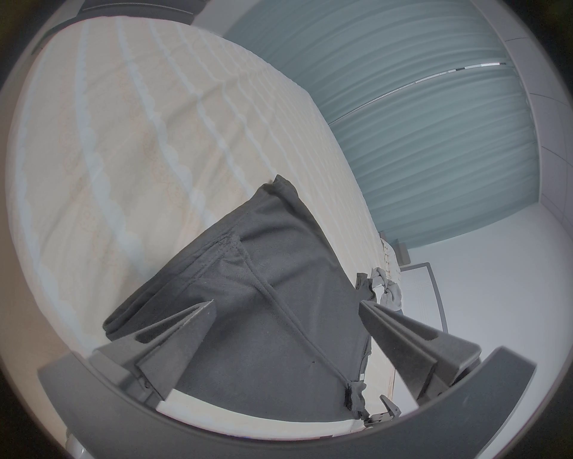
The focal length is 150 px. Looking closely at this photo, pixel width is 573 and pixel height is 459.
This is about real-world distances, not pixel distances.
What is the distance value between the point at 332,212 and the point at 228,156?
1.097 ft

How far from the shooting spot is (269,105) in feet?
1.099

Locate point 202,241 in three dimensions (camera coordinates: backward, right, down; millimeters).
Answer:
(-135, -78, 12)

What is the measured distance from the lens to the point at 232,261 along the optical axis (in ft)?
0.494

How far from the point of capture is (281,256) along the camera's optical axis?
20.8cm

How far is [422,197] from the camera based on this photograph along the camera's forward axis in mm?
1265

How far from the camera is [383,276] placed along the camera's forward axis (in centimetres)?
65.7

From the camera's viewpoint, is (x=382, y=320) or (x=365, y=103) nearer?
(x=382, y=320)

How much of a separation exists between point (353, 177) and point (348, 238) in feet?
2.696

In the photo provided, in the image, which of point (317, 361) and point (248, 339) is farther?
point (317, 361)

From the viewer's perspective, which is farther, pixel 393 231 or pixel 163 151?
pixel 393 231

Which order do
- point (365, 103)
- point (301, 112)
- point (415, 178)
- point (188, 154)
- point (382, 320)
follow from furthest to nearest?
point (415, 178)
point (365, 103)
point (301, 112)
point (188, 154)
point (382, 320)

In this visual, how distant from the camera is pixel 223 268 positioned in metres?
0.140

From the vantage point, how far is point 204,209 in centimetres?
14.7

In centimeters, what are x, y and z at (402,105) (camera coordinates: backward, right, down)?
(-90.4, 100.6, -107.0)

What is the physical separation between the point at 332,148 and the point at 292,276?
0.822 m

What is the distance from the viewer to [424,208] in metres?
1.314

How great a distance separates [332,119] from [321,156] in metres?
1.096

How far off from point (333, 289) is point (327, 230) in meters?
0.141

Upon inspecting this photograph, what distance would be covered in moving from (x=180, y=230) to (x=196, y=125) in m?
0.138

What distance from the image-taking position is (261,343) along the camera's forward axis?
0.145 m

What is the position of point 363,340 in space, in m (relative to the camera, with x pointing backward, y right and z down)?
(-0.395, 0.247, 0.353)

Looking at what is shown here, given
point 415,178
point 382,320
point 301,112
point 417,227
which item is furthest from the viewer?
point 417,227
